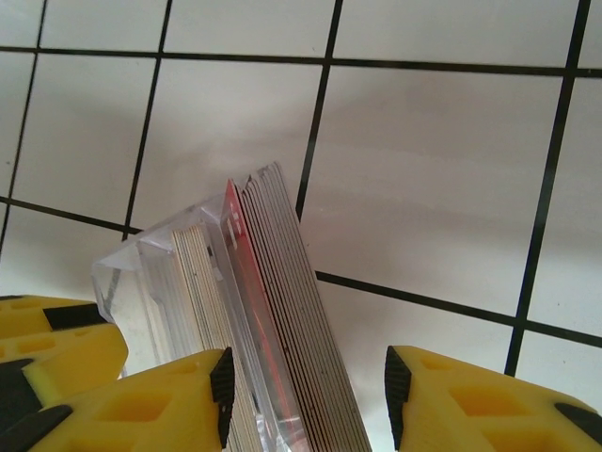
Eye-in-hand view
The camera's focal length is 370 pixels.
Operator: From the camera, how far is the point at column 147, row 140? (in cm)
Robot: 20.8 cm
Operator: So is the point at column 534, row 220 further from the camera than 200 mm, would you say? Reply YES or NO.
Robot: NO
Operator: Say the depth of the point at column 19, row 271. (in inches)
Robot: 9.3 in
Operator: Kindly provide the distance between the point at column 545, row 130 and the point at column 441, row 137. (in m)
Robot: 0.039 m
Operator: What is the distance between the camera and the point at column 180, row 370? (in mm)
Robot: 78 mm
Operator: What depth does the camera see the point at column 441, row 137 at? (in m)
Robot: 0.158 m
